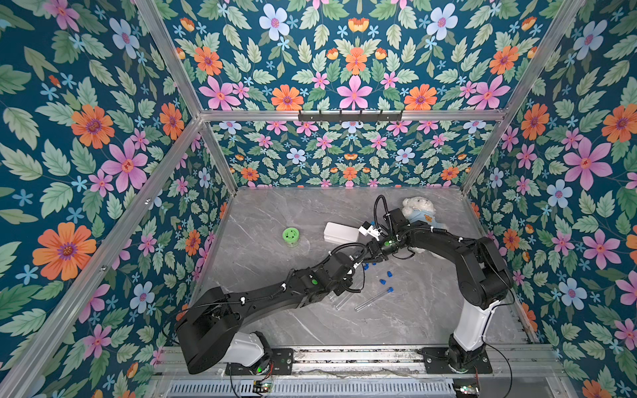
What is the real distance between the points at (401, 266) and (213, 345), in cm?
72.0
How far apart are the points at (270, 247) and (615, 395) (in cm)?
110.0
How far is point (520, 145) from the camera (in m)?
0.903
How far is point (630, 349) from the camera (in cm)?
57.5
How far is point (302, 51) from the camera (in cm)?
78.7
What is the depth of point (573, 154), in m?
0.704
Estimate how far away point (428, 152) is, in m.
1.113
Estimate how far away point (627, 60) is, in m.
0.571
